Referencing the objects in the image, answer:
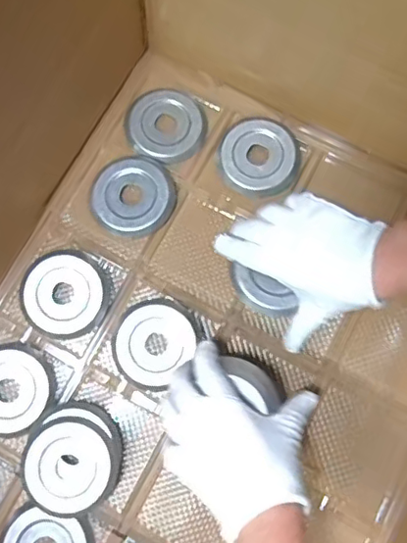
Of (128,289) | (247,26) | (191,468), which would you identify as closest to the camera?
(191,468)

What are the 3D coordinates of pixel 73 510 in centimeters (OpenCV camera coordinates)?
(-11.6, 21.1, 51.9)

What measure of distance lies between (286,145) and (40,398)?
1.161 feet

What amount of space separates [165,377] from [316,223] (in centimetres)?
19.9

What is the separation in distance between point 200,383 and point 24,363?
19.1cm

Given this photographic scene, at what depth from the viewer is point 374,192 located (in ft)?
2.00

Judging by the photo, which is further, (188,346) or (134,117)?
(134,117)

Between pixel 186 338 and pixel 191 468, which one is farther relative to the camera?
pixel 186 338

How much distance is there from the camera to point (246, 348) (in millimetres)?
567

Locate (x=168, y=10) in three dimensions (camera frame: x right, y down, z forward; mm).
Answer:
(-34, -251, 541)

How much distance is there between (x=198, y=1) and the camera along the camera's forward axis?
1.678 ft

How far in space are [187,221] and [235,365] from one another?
0.16m

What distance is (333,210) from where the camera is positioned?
0.49 m

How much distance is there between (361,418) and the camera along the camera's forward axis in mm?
566

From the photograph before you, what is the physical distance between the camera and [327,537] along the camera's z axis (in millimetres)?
550

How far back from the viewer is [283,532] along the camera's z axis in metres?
0.39

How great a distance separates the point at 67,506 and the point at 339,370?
28.1cm

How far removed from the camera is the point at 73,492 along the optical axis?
0.52m

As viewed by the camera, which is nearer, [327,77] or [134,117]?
[327,77]

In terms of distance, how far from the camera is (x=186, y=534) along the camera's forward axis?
543 millimetres

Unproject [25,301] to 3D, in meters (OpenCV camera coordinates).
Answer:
(-0.174, 0.029, 0.558)

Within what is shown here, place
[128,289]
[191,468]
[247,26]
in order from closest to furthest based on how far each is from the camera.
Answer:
[191,468] → [247,26] → [128,289]

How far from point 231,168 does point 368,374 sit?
245mm
